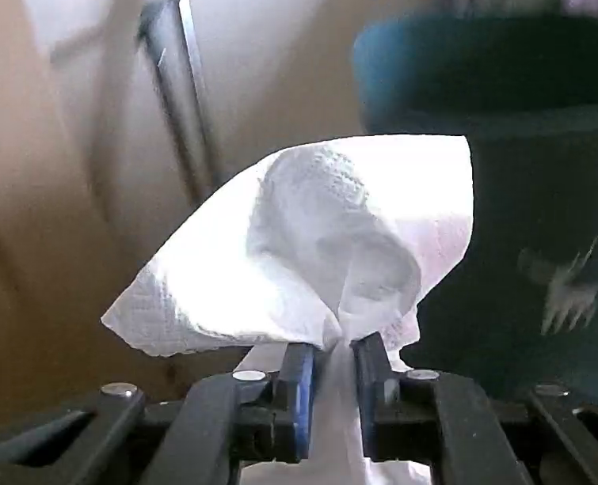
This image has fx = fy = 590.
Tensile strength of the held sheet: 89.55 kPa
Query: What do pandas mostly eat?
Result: Bamboo
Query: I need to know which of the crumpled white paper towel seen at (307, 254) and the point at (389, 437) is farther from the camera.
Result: The crumpled white paper towel seen at (307, 254), I'd say.
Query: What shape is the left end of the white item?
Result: A pointed corner
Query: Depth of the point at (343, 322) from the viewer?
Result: Approximately 0.141 meters.
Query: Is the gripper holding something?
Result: Yes, it is
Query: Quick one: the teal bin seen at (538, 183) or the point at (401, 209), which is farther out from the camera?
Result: The teal bin seen at (538, 183), by depth.
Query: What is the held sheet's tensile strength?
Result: 89.55 kPa
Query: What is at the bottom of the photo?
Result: It is a black robotic gripper with two jaws.
